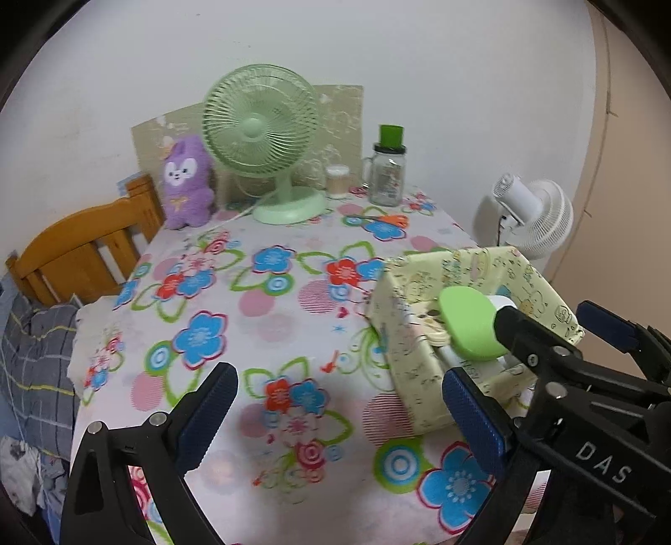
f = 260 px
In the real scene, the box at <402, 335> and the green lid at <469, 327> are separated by 2.7 inches, point to point.
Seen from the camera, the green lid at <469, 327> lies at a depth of 8.6 inches.
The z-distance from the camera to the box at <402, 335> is 8.4 inches.
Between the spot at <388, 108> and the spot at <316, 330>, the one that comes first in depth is the spot at <316, 330>.
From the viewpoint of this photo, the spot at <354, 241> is 18.0 inches away.
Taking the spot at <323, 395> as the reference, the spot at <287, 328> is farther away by 2.6 inches.
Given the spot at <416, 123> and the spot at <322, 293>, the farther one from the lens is the spot at <416, 123>.
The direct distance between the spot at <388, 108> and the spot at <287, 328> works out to 23.2 inches.
